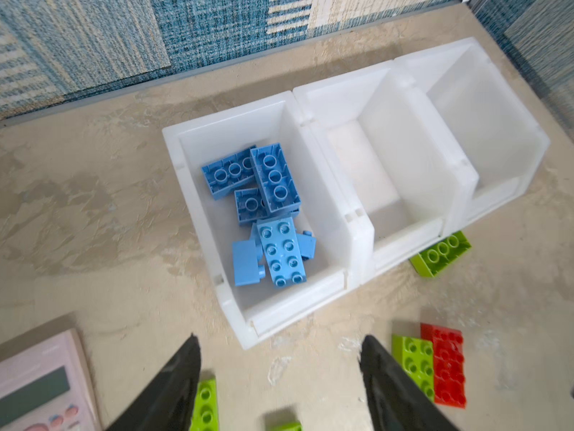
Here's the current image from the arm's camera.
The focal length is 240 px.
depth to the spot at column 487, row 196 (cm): 27.2
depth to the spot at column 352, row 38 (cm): 36.3
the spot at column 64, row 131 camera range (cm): 25.8
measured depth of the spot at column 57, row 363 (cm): 19.3
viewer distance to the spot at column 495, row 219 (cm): 32.1
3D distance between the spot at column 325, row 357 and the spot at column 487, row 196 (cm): 23.9
